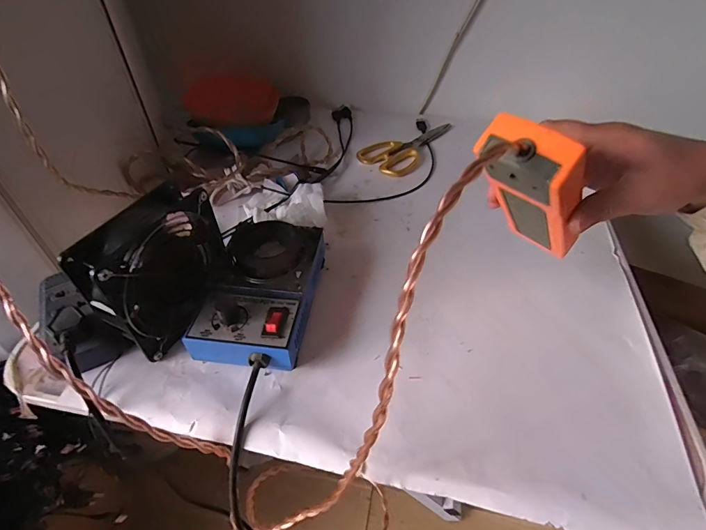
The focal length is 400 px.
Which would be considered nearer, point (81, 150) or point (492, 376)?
point (492, 376)

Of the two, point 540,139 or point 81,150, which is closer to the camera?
point 540,139

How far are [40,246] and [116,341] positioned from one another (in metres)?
0.203

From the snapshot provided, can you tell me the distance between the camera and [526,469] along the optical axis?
0.291 metres

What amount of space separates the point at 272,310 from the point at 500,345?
0.210m

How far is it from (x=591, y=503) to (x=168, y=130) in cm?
64.7

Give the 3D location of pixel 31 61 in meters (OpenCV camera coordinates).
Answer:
(-0.339, -0.215, 0.419)

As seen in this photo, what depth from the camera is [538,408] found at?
1.074ft

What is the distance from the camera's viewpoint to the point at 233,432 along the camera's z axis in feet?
1.030

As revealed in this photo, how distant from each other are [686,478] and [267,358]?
321 millimetres

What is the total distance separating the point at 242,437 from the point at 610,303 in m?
0.369

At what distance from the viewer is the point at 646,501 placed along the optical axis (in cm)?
27.7

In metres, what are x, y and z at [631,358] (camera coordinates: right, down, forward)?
(0.248, 0.083, 0.356)

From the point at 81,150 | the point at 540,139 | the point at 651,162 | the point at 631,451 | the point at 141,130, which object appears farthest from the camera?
the point at 141,130

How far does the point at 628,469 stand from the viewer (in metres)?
0.293

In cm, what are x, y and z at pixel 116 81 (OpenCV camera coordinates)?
(-29.1, -22.6, 48.9)

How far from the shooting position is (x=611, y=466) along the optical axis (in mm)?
295

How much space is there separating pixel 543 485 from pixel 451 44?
60.4 cm

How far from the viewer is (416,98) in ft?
2.250

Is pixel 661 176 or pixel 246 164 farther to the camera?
pixel 246 164

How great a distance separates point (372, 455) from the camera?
300 millimetres

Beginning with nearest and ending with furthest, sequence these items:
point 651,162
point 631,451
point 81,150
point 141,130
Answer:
point 651,162, point 631,451, point 81,150, point 141,130

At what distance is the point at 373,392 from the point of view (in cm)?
33.2
